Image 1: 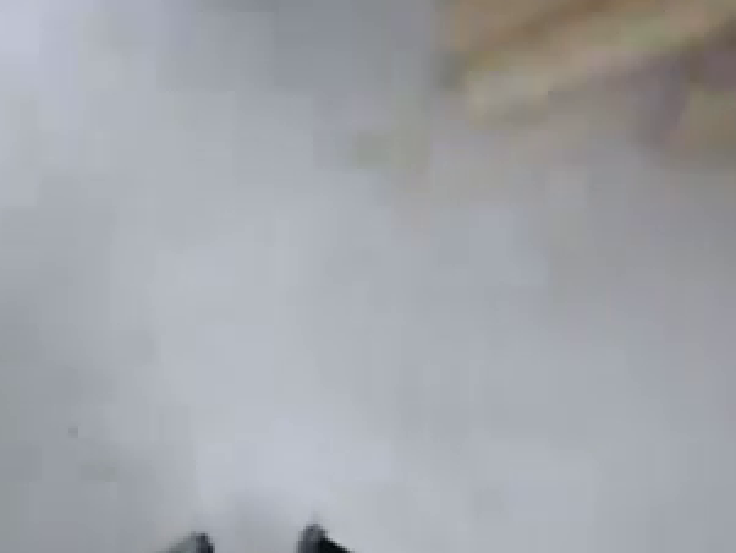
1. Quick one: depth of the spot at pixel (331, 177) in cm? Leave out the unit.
13.8
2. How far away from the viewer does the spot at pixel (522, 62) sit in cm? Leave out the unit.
13.3
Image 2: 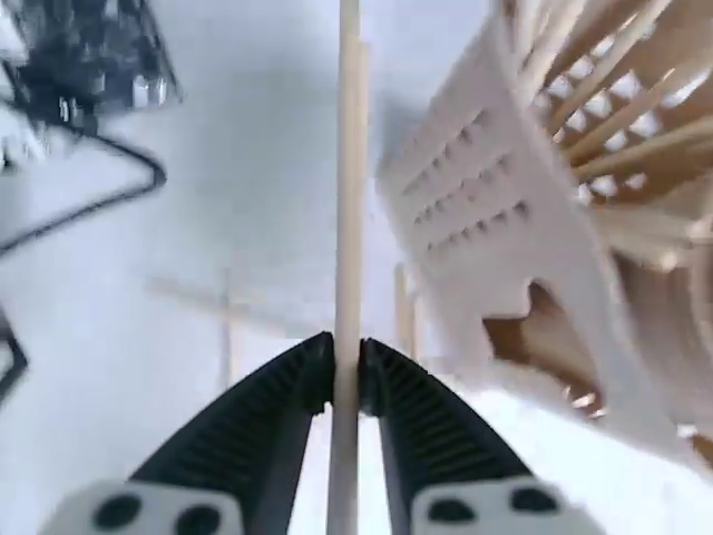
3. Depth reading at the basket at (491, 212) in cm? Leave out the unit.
18.2
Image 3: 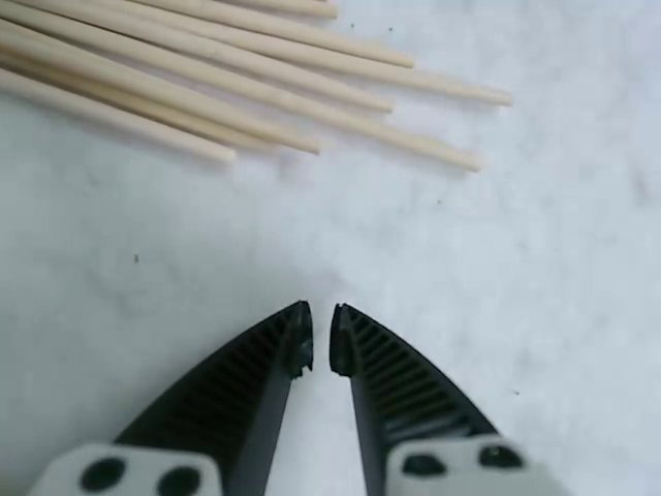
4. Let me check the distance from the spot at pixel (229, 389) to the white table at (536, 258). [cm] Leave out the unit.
11.0
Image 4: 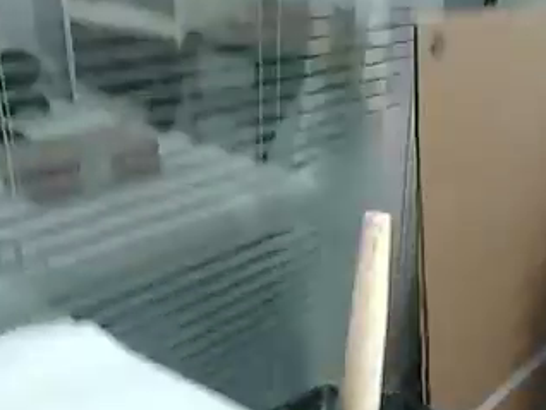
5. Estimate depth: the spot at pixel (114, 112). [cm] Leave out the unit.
85.0
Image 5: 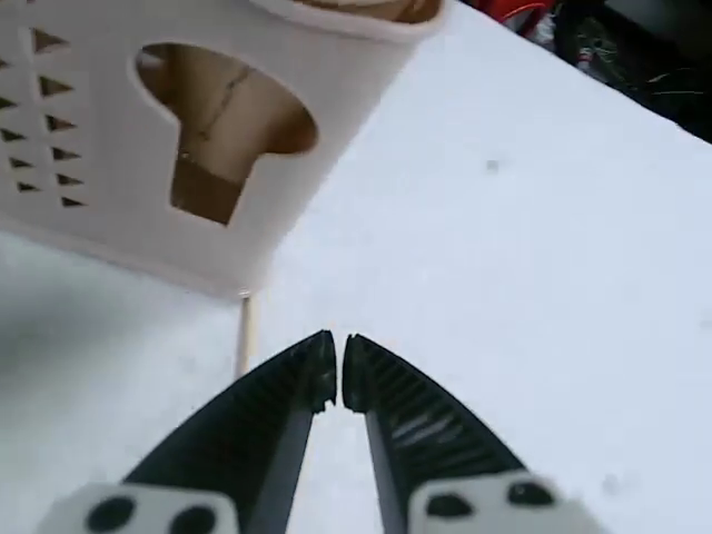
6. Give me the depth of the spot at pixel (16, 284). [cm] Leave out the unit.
20.4
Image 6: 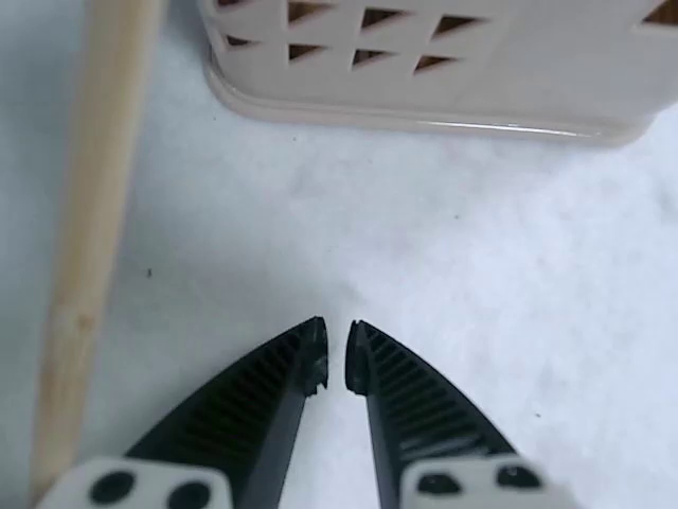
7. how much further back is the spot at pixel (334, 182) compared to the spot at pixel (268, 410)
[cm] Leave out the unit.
7.7
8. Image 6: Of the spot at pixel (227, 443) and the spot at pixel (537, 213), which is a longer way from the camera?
spot at pixel (537, 213)
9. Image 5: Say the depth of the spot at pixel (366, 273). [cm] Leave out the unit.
28.1
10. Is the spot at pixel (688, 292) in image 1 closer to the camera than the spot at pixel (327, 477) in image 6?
yes
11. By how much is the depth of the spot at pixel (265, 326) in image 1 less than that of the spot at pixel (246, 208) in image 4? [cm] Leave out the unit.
88.2
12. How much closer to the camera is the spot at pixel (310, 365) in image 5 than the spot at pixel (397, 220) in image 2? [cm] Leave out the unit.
15.1
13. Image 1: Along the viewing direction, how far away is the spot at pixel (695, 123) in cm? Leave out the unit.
12.7
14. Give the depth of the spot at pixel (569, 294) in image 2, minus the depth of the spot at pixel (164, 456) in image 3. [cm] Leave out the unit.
8.2
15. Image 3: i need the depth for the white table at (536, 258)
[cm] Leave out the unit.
15.8
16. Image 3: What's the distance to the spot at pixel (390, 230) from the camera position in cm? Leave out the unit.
15.2
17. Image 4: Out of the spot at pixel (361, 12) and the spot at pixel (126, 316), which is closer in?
spot at pixel (126, 316)
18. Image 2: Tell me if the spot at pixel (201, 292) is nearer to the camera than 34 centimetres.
yes
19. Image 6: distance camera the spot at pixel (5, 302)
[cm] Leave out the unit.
15.3
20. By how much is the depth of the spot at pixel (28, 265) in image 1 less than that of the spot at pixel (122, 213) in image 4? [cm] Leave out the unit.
72.8
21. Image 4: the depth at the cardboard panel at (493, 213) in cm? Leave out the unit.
142.7
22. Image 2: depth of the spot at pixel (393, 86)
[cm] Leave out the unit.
28.8
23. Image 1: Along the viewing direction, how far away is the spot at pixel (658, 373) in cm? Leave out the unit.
12.4
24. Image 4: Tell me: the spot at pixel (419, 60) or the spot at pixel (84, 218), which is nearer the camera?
spot at pixel (84, 218)
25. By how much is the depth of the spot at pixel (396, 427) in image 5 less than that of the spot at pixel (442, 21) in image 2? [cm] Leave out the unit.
20.0
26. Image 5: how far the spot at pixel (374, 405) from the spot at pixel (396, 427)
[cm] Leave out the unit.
1.1
